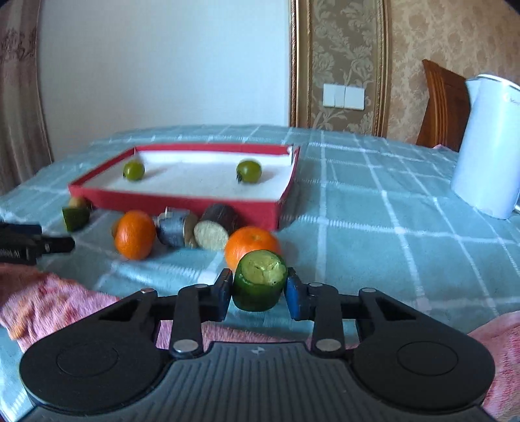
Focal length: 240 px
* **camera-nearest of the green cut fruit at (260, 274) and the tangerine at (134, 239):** The green cut fruit
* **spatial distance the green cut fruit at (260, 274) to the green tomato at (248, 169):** 22 centimeters
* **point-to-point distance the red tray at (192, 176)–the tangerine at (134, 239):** 19 centimeters
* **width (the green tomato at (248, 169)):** 3 centimeters
